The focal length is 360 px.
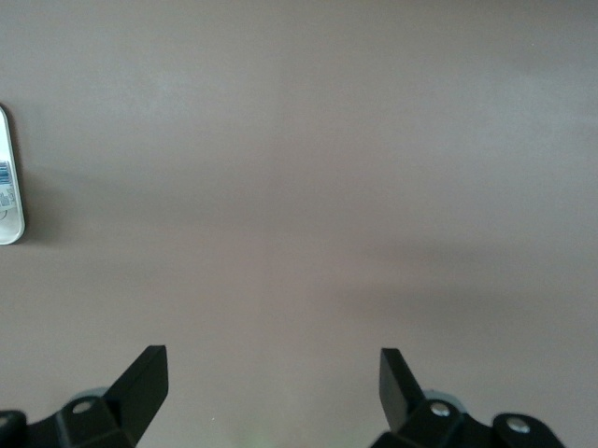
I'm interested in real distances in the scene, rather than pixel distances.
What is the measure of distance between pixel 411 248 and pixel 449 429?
486 mm

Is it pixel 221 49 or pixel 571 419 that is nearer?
pixel 221 49

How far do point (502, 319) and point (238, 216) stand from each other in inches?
17.99

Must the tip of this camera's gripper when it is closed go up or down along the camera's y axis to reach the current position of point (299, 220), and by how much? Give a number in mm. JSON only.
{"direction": "up", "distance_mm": 67}

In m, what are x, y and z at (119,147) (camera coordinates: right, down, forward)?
(-0.271, -0.116, 0.534)

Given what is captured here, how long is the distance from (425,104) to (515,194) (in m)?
0.196

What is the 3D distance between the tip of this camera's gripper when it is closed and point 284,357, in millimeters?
466

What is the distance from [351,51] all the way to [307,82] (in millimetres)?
74

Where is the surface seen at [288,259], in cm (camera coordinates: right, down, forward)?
(-2.1, 5.2, 56.7)

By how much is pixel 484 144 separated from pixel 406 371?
1.640 feet

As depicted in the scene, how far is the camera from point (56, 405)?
2.033 feet

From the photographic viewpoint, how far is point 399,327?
1.933 feet

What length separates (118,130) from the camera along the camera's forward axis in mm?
529

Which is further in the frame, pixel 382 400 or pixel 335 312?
pixel 335 312

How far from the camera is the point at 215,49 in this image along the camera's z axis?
1.664 feet

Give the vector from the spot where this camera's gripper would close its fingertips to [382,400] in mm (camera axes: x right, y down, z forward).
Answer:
(42, 9, -24)

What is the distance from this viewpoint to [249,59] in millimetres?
510

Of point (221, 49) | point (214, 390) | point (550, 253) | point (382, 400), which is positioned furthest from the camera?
point (214, 390)

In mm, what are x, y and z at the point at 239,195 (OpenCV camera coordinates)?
(-94, -45, 548)

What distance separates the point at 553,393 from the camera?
0.612 m

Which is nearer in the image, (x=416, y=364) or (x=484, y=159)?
(x=484, y=159)

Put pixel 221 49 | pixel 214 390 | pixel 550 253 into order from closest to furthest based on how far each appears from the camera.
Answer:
pixel 221 49, pixel 550 253, pixel 214 390

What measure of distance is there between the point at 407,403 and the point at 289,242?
1.487ft

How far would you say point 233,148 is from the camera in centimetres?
53.5

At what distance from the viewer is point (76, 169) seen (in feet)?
1.773

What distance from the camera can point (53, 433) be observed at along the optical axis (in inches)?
3.92

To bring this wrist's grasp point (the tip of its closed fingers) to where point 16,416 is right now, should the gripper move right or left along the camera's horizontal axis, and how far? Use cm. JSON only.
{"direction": "left", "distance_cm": 7.4}
